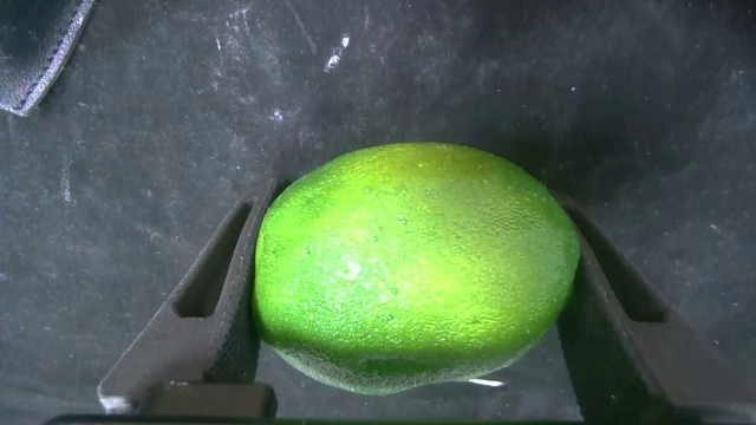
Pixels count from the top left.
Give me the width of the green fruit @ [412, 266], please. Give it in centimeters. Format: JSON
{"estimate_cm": 7.3}
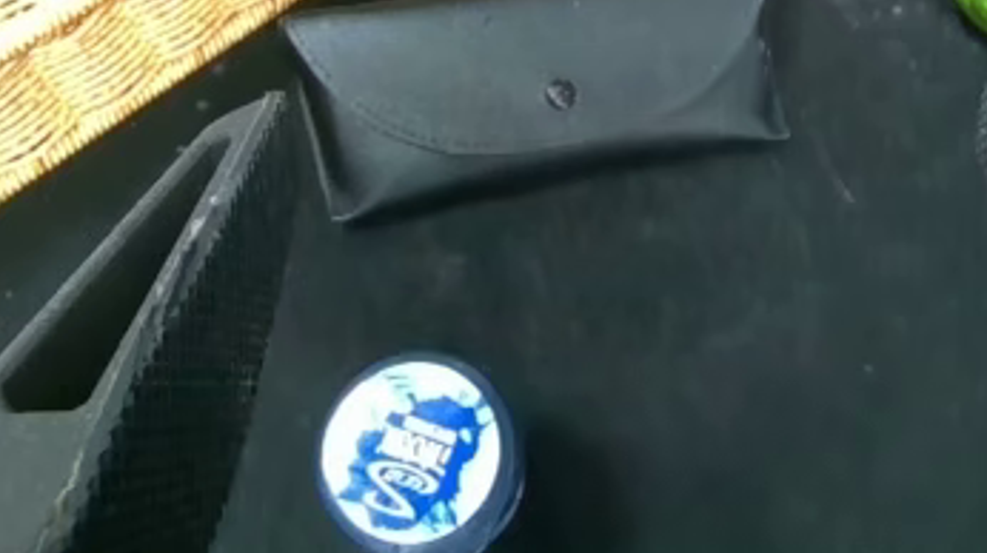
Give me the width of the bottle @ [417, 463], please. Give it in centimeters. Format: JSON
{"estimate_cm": 4.5}
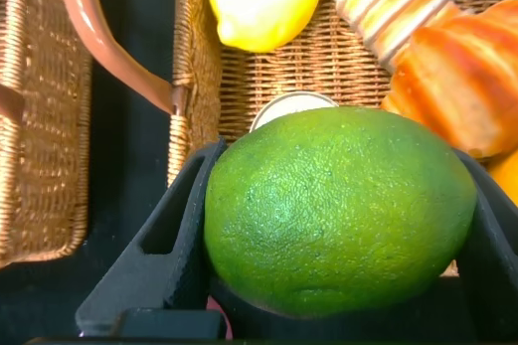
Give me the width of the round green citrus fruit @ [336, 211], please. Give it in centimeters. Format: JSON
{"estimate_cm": 7.3}
